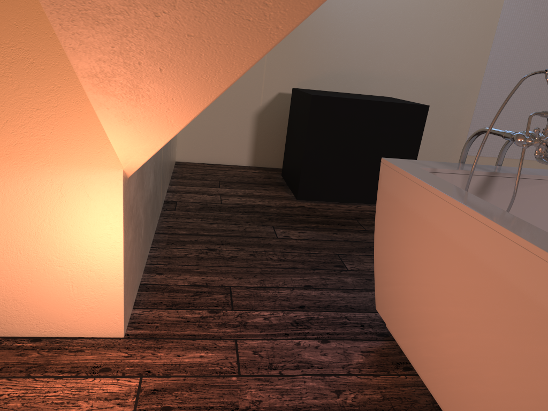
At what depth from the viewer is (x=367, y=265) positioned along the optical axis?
2.48 metres

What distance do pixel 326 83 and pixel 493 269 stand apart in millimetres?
3580

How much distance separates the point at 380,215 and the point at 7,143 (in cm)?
124

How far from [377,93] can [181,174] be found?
1986 millimetres

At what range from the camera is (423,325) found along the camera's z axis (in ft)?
4.65

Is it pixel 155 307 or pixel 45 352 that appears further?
pixel 155 307

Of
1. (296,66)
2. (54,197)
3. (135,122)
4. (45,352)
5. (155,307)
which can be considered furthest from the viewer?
(296,66)

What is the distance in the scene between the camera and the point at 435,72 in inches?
176

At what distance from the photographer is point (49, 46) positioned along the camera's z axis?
4.19 ft

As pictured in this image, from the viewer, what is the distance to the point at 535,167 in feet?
16.3

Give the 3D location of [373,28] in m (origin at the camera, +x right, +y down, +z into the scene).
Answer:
(0.90, -1.76, 4.26)

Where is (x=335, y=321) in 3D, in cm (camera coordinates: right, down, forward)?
(25, 39, 190)

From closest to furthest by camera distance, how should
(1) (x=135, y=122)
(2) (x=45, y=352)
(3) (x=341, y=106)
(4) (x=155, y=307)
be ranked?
(1) (x=135, y=122) → (2) (x=45, y=352) → (4) (x=155, y=307) → (3) (x=341, y=106)

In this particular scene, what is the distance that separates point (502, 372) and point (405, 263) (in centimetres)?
54

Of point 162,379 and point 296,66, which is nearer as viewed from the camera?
point 162,379

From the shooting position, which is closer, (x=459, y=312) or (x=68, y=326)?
(x=459, y=312)

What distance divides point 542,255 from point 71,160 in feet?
4.05

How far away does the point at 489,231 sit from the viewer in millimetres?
1090

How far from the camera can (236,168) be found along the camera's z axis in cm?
441

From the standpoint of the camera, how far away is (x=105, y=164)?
1.41 meters

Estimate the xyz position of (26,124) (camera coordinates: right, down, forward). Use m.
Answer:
(-0.70, -0.28, 1.34)

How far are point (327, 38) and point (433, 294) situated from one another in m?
3.43

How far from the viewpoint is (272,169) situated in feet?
14.8
